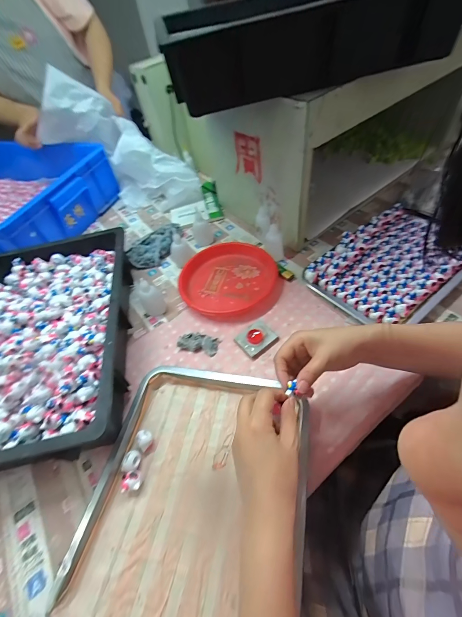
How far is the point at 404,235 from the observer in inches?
21.44

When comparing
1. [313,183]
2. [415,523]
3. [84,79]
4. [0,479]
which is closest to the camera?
[415,523]

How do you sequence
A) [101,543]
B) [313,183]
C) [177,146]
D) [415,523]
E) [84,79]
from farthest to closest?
[84,79], [177,146], [313,183], [101,543], [415,523]

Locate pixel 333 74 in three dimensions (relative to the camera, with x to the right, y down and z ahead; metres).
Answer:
(0.132, -0.301, 0.355)

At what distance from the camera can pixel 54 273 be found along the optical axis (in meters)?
0.596

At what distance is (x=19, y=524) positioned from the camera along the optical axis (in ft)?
1.183

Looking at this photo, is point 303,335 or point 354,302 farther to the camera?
point 354,302

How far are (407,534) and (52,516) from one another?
1.367 feet

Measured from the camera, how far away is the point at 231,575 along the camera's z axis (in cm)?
30.9

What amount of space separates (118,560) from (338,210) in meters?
0.850

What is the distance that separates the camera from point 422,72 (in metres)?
0.405

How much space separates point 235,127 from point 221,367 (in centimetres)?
43.8

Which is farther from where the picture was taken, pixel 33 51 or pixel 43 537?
pixel 33 51

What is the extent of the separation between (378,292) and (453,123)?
605 mm

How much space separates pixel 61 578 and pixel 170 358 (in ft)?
0.947

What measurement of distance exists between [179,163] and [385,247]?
0.537 metres

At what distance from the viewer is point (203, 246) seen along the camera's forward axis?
25.70 inches

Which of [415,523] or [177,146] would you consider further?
[177,146]

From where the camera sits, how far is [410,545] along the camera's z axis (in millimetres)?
234

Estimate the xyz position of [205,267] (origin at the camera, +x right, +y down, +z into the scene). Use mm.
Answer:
(-55, -88, 592)

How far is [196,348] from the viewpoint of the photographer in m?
0.480

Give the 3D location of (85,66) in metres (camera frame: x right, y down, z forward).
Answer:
(-0.481, -0.799, 0.912)

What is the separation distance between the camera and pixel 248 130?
1.652ft
